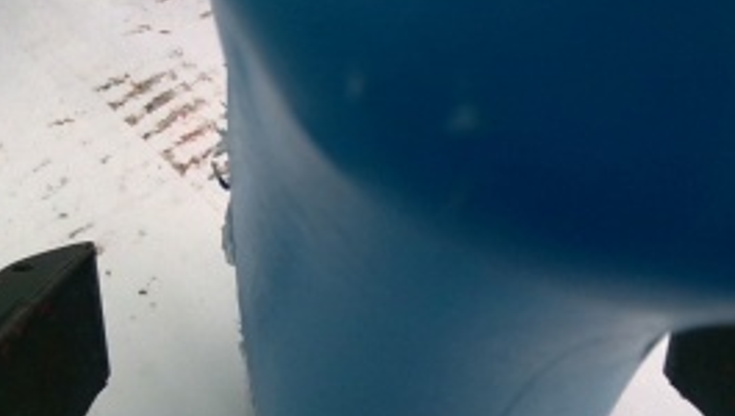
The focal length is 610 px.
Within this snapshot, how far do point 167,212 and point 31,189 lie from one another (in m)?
0.048

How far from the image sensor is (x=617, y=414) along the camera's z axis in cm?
16.7

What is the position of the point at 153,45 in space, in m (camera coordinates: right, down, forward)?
(-0.091, -0.069, 0.252)

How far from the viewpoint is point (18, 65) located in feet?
0.776

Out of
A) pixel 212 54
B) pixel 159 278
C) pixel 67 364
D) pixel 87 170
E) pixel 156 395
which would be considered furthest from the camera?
pixel 212 54

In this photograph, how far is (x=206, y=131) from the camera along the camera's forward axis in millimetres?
222

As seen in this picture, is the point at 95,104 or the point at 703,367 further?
the point at 95,104

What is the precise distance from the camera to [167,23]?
0.860 ft

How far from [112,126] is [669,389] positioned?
20.2 cm

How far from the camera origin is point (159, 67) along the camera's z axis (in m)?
0.243

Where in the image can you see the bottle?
(517, 106)

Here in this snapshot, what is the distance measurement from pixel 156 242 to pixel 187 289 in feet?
0.069

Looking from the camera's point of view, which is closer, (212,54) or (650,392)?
(650,392)

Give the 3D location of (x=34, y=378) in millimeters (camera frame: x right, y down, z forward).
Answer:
(-41, 21, 71)

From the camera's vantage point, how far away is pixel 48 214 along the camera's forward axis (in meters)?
0.190

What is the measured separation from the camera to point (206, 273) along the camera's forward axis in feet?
0.599

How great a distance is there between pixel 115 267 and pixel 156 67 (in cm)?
9.8

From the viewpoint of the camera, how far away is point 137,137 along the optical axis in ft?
0.710
